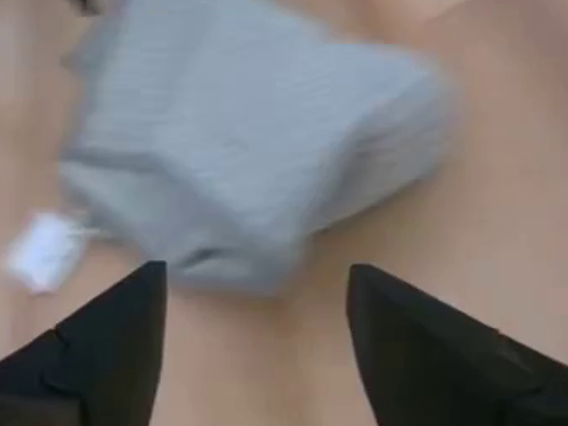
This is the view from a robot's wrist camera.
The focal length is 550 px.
Right now, the towel at pixel (x=245, y=136) is 0.087 metres from the gripper tips.
